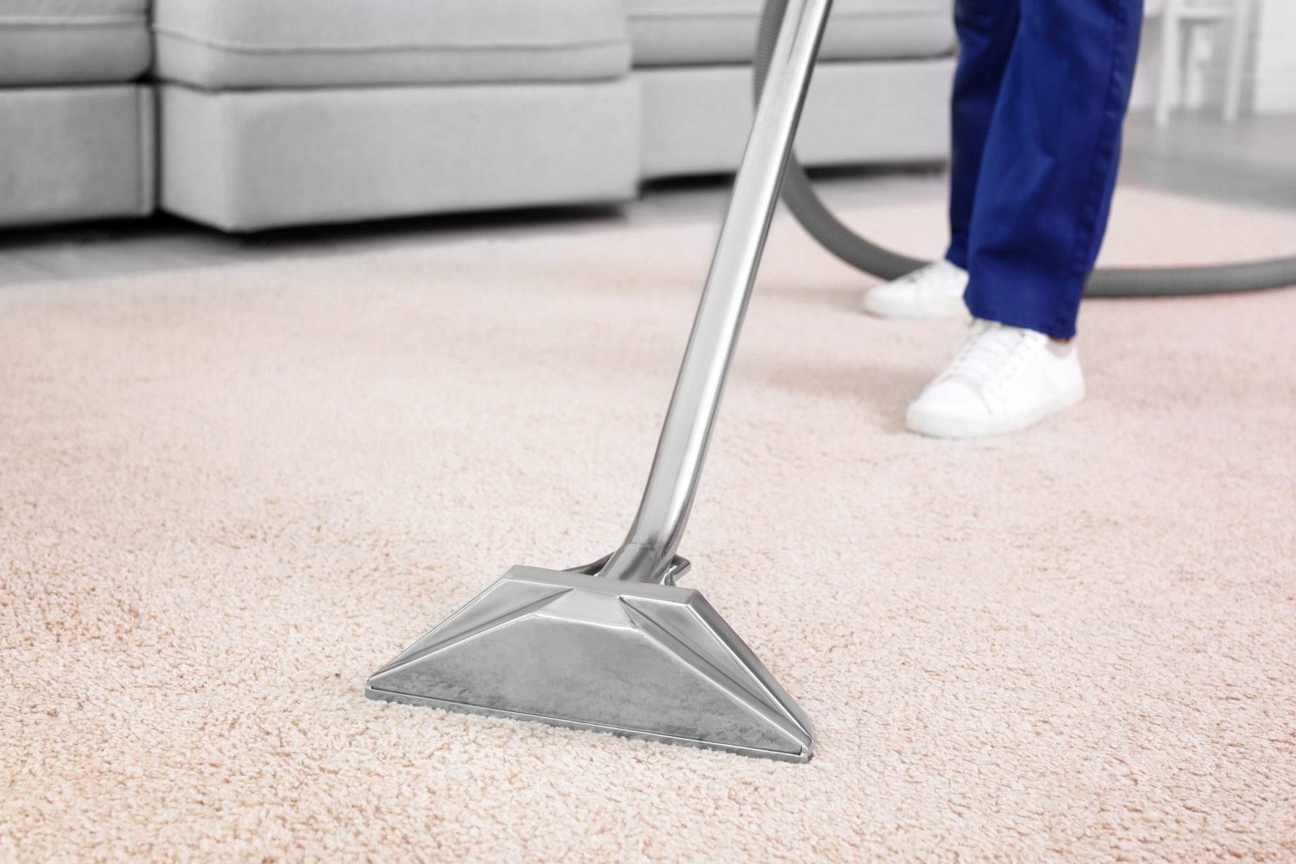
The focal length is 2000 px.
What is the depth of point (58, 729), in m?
1.778
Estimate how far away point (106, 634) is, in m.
1.921
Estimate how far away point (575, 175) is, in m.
4.023
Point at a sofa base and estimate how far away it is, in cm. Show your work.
Location: (393, 152)
Endpoints: (163, 160), (637, 140)
Apparent size = √((637 − 163)² + (160 − 140)²) = 474 px
True size ≈ 88.8 cm
Depth = focal length × true size ÷ apparent size = 2000 × 88.8 ÷ 474 = 374.7 cm
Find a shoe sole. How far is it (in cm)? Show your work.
Location: (986, 424)
Endpoints: (911, 431), (1083, 397)
Apparent size = √((1083 − 911)² + (431 − 397)²) = 175 px
True size ≈ 22.3 cm
Depth = focal length × true size ÷ apparent size = 2000 × 22.3 ÷ 175 = 254.9 cm
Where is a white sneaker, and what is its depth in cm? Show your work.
Location: (998, 384)
Endpoints: (904, 418), (1078, 354)
Apparent size = √((1078 − 904)² + (418 − 354)²) = 185 px
True size ≈ 23.8 cm
Depth = focal length × true size ÷ apparent size = 2000 × 23.8 ÷ 185 = 257.3 cm
